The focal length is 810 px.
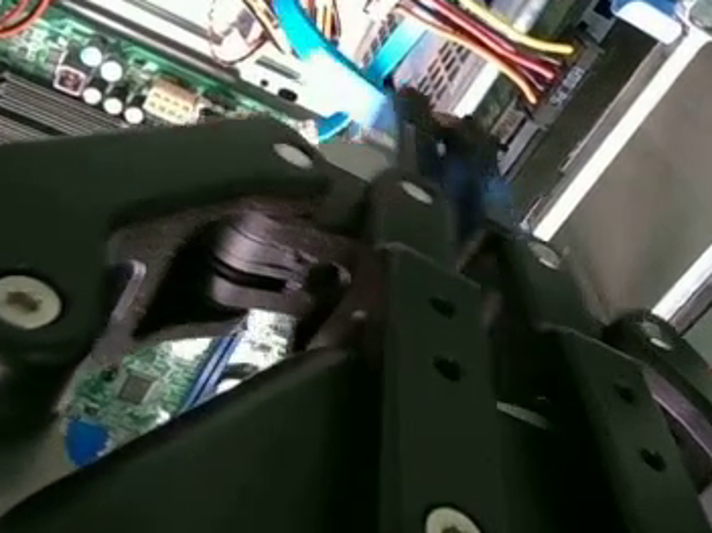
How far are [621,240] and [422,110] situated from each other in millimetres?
168

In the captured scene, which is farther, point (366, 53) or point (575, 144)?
point (366, 53)

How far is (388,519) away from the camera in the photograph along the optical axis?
0.214 ft

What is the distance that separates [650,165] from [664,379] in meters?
0.20

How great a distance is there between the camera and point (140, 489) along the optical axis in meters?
0.07

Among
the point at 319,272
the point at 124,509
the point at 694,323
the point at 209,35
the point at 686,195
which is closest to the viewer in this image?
the point at 124,509

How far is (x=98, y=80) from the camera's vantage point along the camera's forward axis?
0.34 meters

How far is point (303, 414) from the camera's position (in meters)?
0.08

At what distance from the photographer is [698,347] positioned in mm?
234

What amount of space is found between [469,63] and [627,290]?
0.11m

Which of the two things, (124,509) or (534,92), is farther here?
(534,92)

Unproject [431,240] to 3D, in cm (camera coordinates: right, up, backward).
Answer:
(1.0, 0.4, -11.2)

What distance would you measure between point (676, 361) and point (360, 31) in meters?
0.25

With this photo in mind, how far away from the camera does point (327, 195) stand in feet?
0.38

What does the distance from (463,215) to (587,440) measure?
0.185 ft

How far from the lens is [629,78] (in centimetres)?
20.4

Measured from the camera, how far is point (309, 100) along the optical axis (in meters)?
0.36

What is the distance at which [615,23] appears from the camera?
0.637ft

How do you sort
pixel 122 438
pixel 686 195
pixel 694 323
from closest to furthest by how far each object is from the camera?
pixel 694 323 → pixel 686 195 → pixel 122 438

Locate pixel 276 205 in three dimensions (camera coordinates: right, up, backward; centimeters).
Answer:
(-1.0, 0.8, -10.6)

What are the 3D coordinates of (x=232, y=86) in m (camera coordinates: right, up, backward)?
(-0.055, 0.080, -0.352)

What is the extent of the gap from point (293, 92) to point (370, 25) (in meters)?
0.05

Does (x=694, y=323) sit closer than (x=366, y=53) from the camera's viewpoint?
Yes
